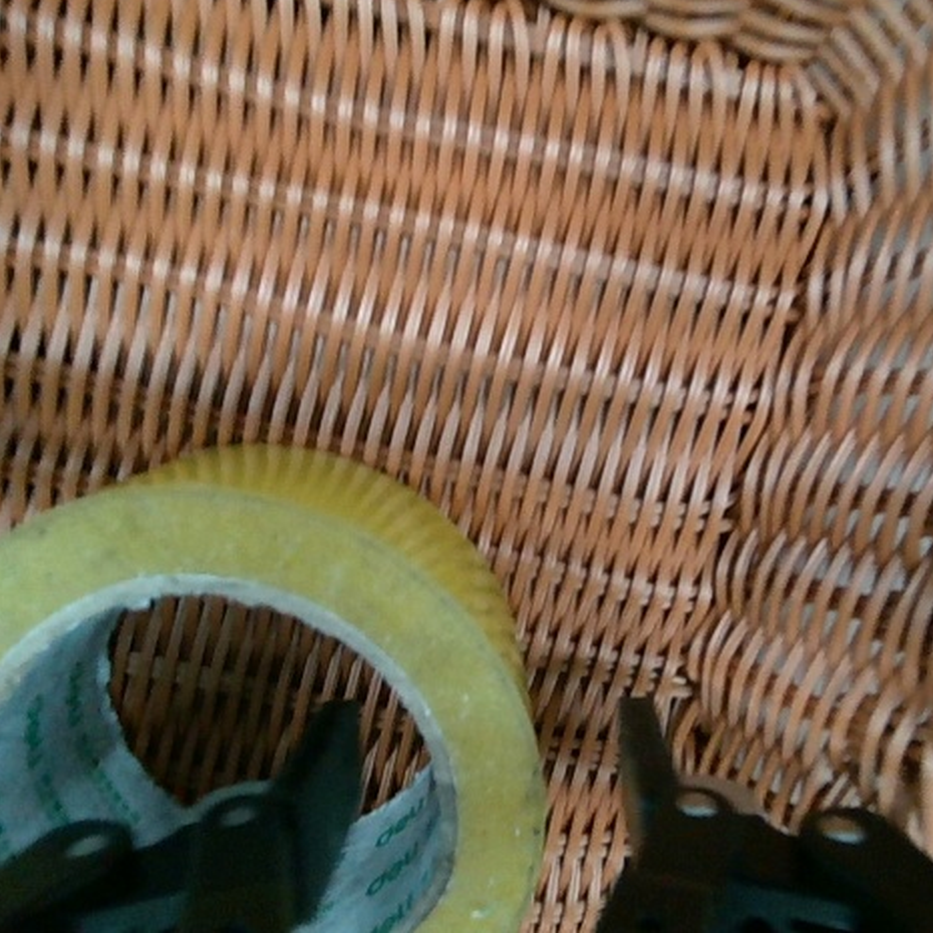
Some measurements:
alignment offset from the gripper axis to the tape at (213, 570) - 43 millimetres to the left / 45 millimetres up.
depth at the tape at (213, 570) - 127 millimetres.
